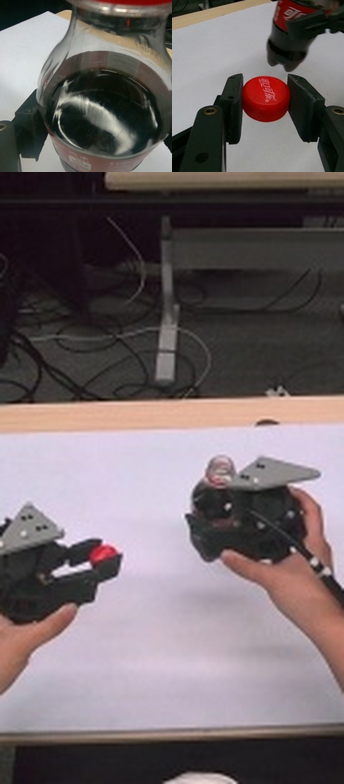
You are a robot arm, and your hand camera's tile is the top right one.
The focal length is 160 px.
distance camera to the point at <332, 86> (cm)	35
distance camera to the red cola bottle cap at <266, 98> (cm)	10
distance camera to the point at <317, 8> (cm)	16
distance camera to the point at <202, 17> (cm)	47
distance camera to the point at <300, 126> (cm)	9
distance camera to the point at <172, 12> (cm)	148
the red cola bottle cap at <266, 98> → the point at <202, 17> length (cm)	47
